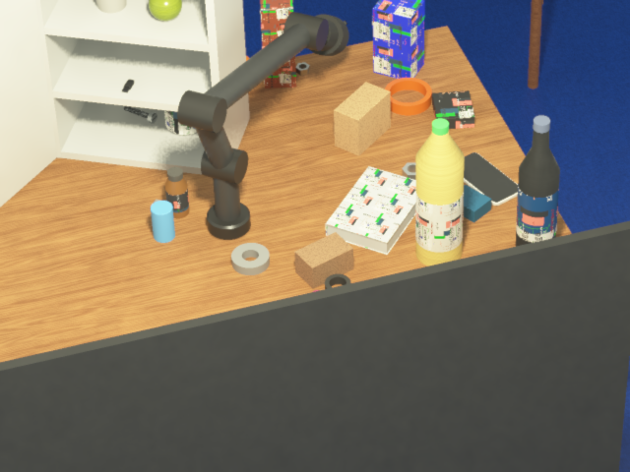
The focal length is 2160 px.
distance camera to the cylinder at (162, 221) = 4.09 meters.
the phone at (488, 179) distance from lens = 4.23 meters.
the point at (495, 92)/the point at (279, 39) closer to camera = The point at (279, 39).
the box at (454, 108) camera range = 4.37 meters.
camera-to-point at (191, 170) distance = 4.28 meters.
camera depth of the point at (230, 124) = 4.25 meters.
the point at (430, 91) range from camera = 4.42 meters.
